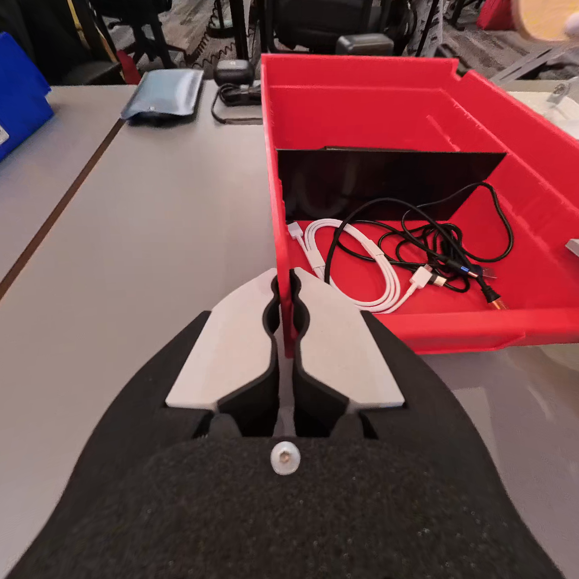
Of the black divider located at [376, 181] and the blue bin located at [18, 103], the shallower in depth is the black divider.
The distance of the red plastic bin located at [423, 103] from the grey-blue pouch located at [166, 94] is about 39.7cm.
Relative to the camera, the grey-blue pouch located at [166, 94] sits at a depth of 40.6cm.
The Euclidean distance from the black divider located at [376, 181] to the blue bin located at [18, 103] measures 55.0cm.
